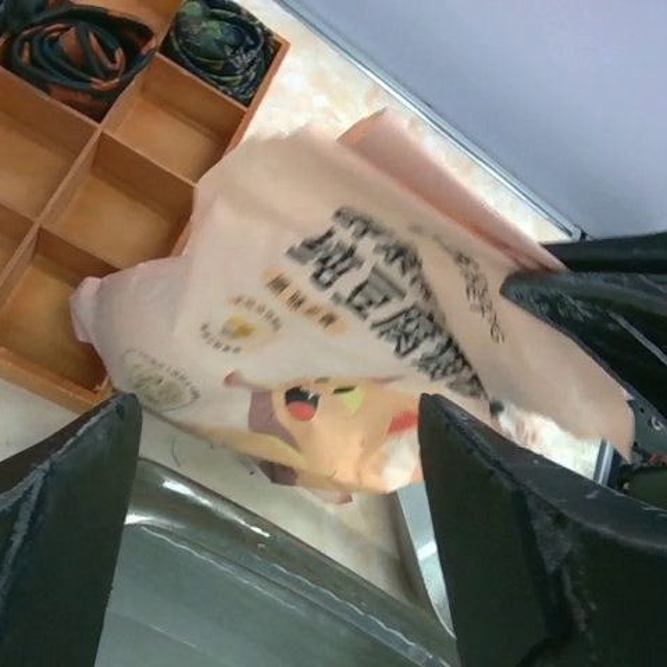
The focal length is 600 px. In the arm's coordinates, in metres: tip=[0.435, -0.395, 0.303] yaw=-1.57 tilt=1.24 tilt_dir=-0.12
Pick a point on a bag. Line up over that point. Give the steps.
Bag: at (323, 311)
Spot straight below the gripper: (156, 488)
Gap right in the image ≈ 0.049 m
Gap up in the image ≈ 0.065 m
Image right, in the arm's axes = (cos(yaw), sin(yaw)) = (cos(-1.57), sin(-1.57)) = (0.001, -1.000)
Image up, in the arm's axes = (-sin(yaw), cos(yaw)) = (1.000, 0.001)
Move = gap right * image right + gap up * image up = 0.049 * (0.001, -1.000) + 0.065 * (1.000, 0.001) = (0.065, -0.049) m
New position = tip + move = (0.435, -0.395) + (0.065, -0.049) = (0.500, -0.444) m
Distance to move = sqrt(0.065^2 + (-0.049)^2) = 0.081 m
Lined up before the move (within 0.02 m)? 0.081 >= 0.02, so no
